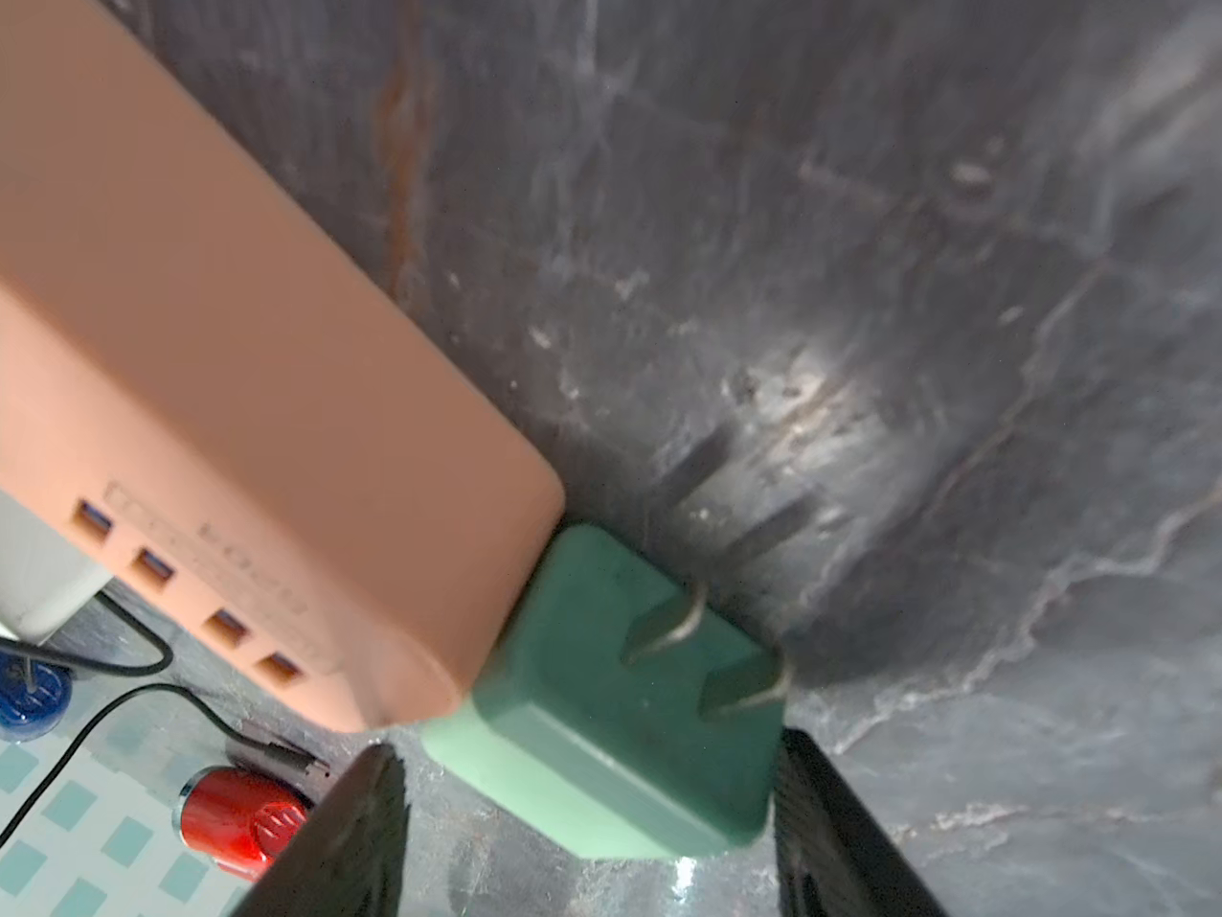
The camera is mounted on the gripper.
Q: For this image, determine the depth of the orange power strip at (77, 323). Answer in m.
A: The orange power strip at (77, 323) has a depth from the camera of 0.067 m.
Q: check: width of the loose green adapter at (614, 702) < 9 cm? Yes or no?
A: Yes.
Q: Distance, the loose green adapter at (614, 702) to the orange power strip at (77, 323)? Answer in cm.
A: From the loose green adapter at (614, 702) to the orange power strip at (77, 323) it is 7.3 cm.
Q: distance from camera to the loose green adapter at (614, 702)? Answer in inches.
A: From the viewpoint of this photo, the loose green adapter at (614, 702) is 3.3 in away.
